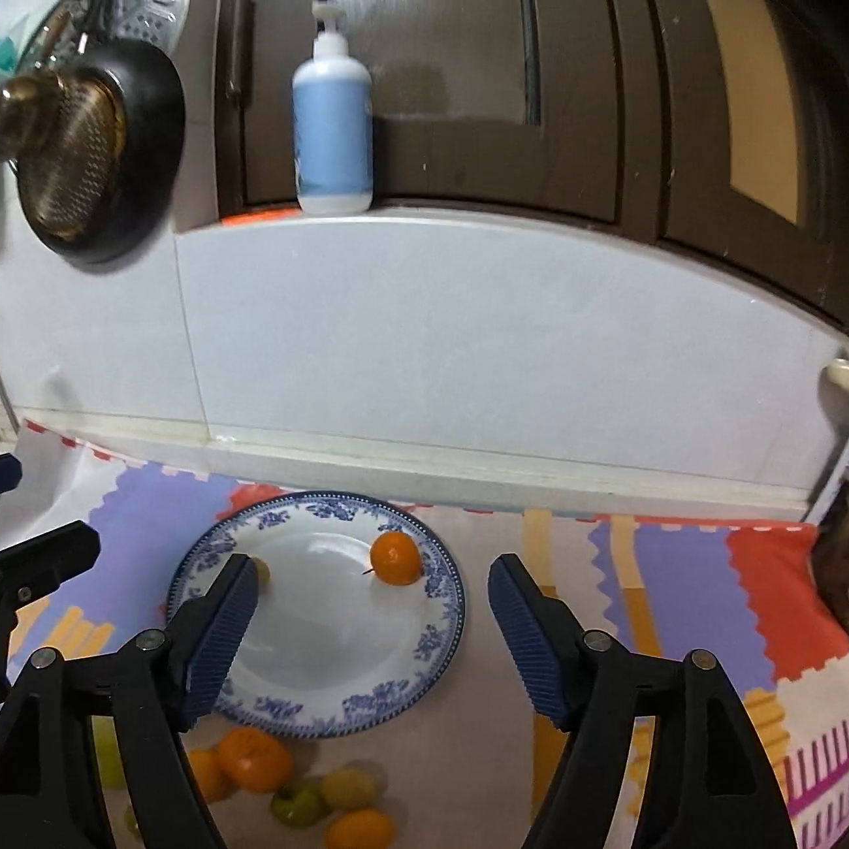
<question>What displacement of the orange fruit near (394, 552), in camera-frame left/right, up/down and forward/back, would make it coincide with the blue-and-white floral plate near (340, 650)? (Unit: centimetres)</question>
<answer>Left 3.7 cm, down 6.2 cm and back 3.2 cm.</answer>
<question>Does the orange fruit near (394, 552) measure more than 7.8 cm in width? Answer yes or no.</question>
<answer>No.</answer>
